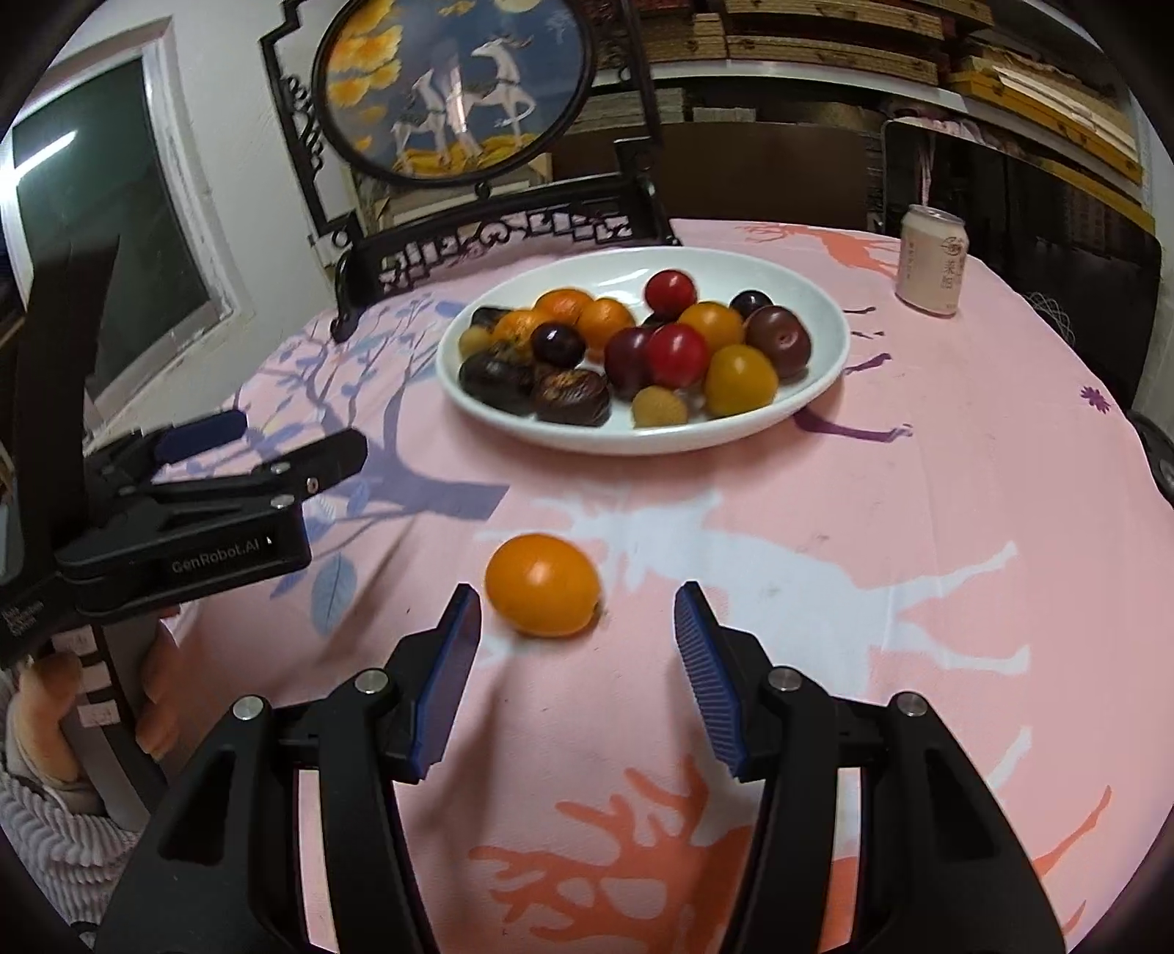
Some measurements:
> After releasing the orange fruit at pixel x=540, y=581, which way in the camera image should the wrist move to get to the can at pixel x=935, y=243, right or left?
Right
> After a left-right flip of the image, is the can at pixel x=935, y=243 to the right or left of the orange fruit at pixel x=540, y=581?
Left
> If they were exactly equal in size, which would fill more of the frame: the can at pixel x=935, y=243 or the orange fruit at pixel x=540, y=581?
The orange fruit
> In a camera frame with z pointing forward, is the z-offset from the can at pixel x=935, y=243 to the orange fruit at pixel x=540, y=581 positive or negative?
Negative
